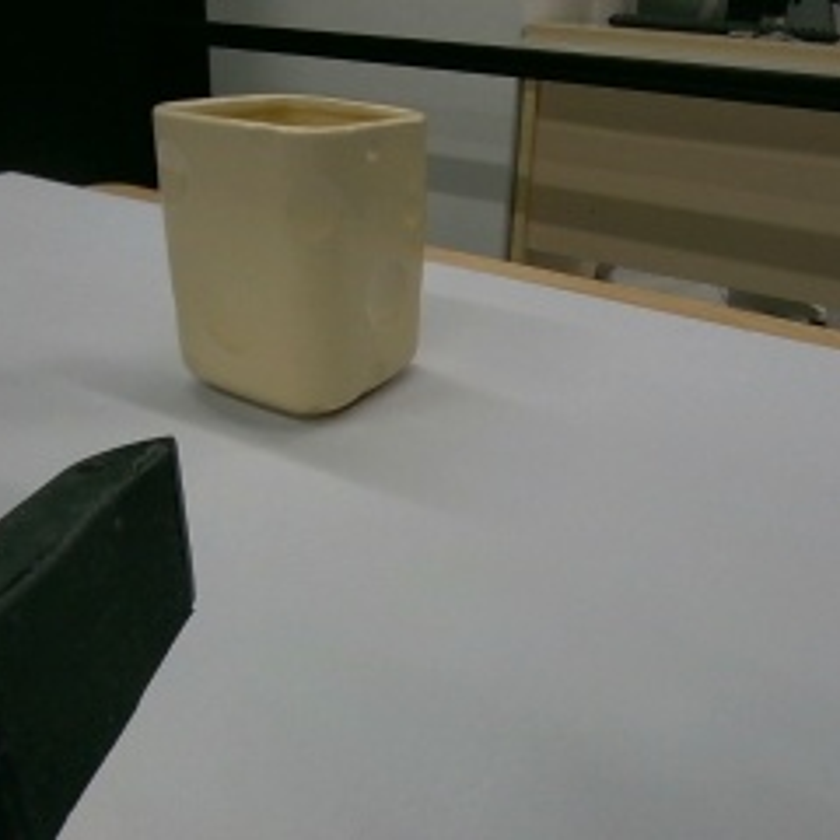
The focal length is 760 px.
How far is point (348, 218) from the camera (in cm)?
26.2
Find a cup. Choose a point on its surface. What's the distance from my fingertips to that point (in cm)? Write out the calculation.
Where the fingertips would meet: pixel (527, 464), depth ~ 11.2 cm
Cup: pixel (292, 169), depth ~ 24.5 cm
Forward = object depth - fingertip depth = 24.5 - 11.2 = 13.3 cm
Right of the fingertips ~ -6.5 cm
Down from the fingertips ~ -8.7 cm
Straight-line distance = sqrt(forward**2 + right**2 + down**2) = sqrt(13.3**2 + (-6.5)**2 + (-8.7)**2) = 17.2 cm
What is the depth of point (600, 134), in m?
1.42
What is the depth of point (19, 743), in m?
0.06
